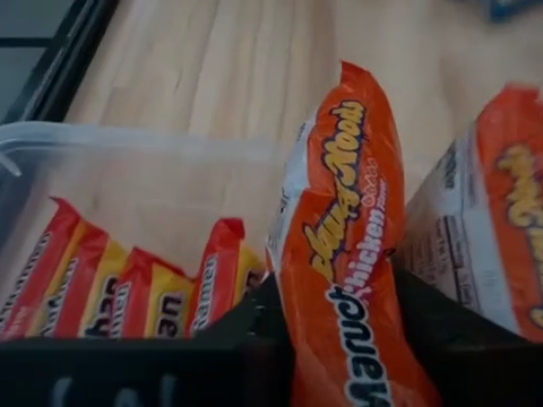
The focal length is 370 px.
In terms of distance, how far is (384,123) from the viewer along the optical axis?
4.14 inches

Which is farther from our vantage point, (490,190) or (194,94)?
(194,94)

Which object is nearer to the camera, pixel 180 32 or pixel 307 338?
pixel 307 338

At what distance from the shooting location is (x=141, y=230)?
32.2 cm

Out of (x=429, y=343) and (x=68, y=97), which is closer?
(x=429, y=343)

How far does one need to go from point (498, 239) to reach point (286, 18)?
0.425 metres

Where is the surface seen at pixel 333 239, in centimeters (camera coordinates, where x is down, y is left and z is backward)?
(0.8, -1.4, -8.0)

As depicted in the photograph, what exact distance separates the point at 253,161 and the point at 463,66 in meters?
0.249

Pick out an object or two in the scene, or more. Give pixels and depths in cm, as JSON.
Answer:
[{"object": "orange-red noodle packet", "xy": [338, 249], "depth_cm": 7.8}]

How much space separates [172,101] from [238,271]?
27.4 cm

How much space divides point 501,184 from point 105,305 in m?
0.174

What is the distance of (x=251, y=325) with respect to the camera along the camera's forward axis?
64 millimetres

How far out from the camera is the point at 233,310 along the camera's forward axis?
0.231 feet

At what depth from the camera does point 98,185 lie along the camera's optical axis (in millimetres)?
350

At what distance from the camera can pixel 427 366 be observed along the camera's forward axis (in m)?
0.060

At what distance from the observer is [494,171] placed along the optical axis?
0.329ft

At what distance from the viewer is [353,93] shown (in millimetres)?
110

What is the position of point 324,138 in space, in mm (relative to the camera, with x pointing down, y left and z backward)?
(-17, -14, -98)
